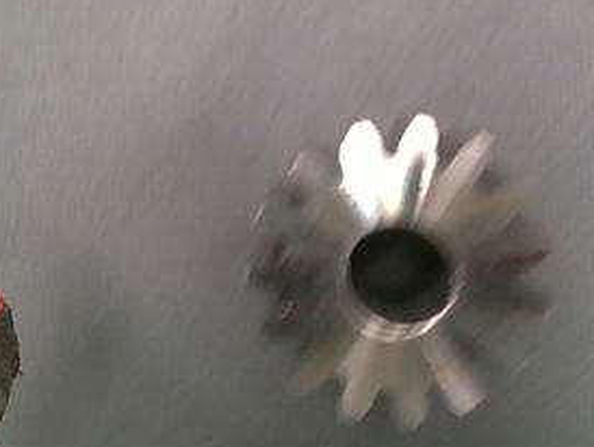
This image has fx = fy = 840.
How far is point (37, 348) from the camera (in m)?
0.140
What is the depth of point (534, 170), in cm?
13.8
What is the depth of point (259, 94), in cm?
13.7
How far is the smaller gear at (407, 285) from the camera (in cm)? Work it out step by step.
Real size ≈ 4.1 cm
Edge pixels: (339, 154), (471, 408)
Apparent size = √((471 − 339)² + (408 − 154)²) = 286 px
Distance = focal length × real size / apparent size = 840 × 4.1 / 286 = 12.0 cm
